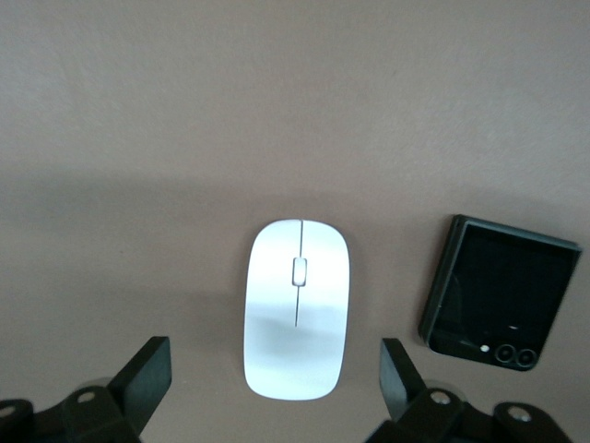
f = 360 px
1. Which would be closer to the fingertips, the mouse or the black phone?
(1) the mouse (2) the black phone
(1) the mouse
